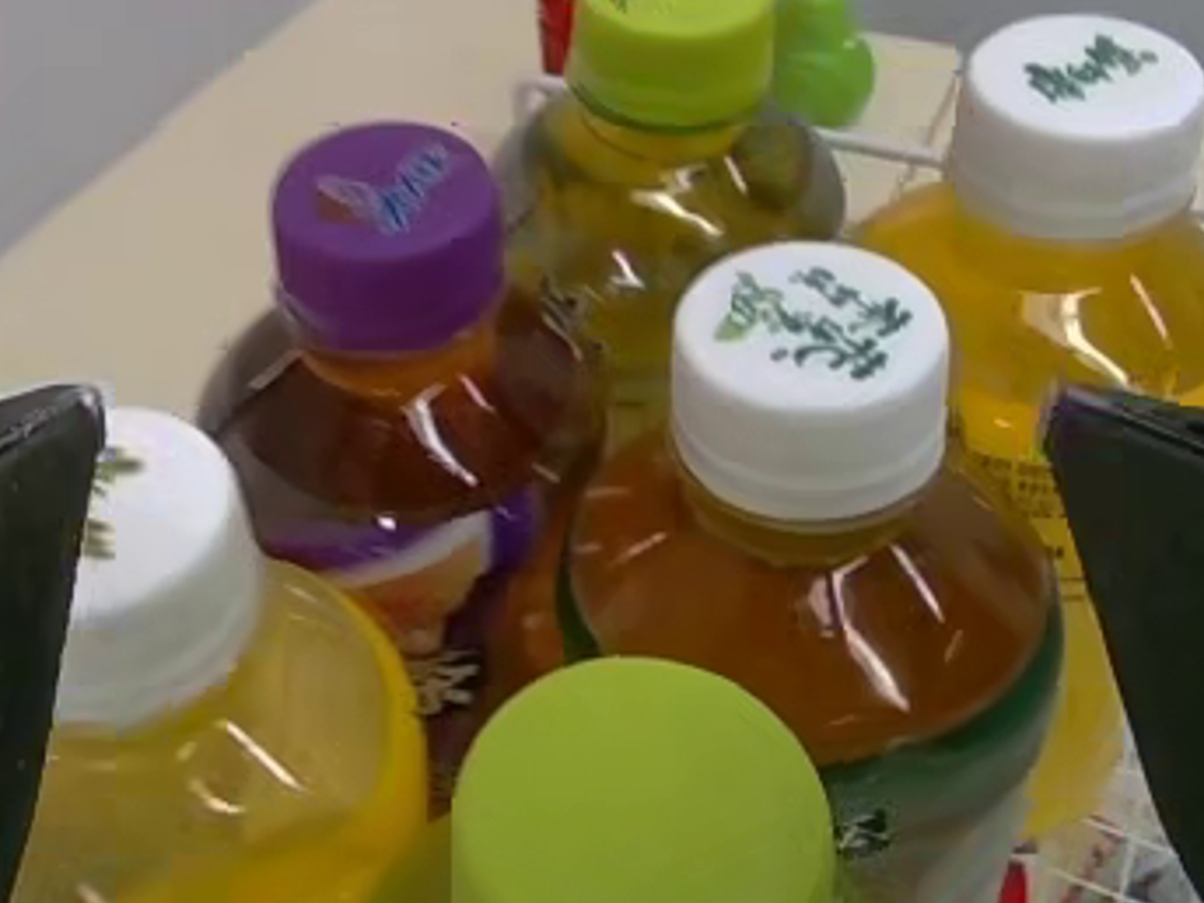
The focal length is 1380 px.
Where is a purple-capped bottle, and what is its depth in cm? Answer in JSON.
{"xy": [407, 418], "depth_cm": 19.6}
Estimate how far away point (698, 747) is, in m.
0.110
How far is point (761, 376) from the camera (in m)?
0.153
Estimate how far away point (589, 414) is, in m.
0.206
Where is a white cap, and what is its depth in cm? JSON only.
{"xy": [813, 344], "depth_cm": 15.6}
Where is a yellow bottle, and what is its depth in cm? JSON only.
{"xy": [1062, 250], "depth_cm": 19.6}
